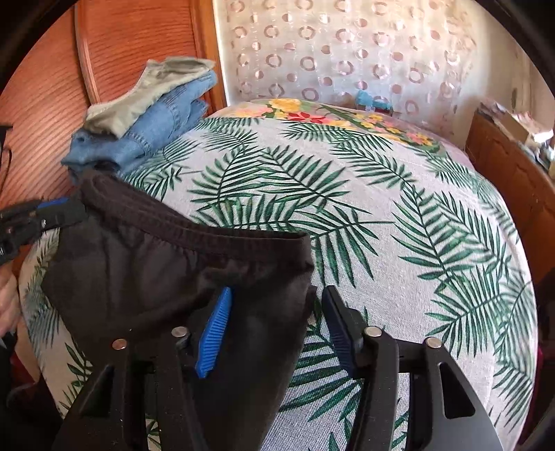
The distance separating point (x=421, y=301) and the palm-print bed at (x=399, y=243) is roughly five centimetres.
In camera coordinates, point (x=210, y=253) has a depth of fifteen centimetres.
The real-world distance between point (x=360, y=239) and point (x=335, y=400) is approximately twelve centimetres.
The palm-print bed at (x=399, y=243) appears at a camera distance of sixteen centimetres.
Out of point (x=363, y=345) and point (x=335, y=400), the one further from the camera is point (x=335, y=400).
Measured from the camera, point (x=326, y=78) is one hundred fifty-two centimetres away.
